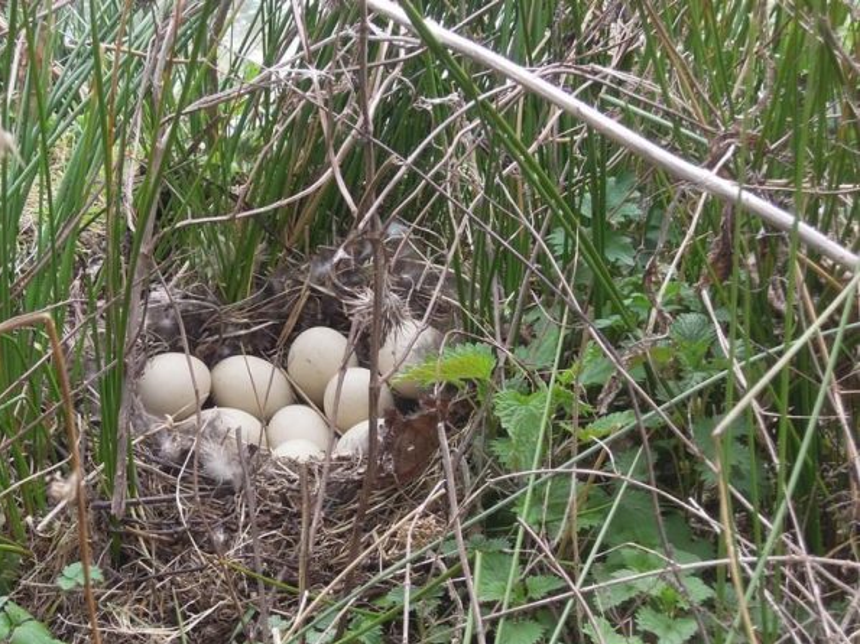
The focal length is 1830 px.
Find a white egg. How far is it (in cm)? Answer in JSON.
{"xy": [250, 386], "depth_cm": 136.5}
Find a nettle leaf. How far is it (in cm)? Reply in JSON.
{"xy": [454, 366], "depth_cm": 108.4}
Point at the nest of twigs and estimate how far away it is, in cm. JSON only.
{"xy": [262, 487], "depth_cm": 123.4}
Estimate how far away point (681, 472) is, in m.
1.086
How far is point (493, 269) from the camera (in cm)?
117.2
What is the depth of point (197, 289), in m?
1.417
